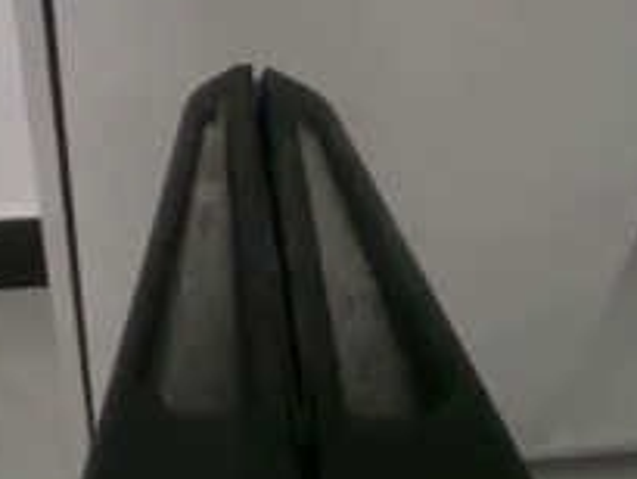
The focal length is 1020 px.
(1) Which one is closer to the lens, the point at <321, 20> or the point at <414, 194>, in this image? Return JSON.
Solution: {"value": "point at <321, 20>"}
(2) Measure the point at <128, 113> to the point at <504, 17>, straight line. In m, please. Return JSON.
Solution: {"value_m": 0.126}
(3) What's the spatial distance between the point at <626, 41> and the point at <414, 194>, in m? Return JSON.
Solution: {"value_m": 0.090}
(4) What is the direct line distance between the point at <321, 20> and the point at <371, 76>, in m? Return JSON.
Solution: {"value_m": 0.031}
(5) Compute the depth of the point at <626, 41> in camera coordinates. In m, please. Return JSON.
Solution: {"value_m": 0.359}
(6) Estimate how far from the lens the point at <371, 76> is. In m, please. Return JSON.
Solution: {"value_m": 0.344}
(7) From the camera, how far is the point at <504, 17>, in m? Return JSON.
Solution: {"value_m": 0.339}
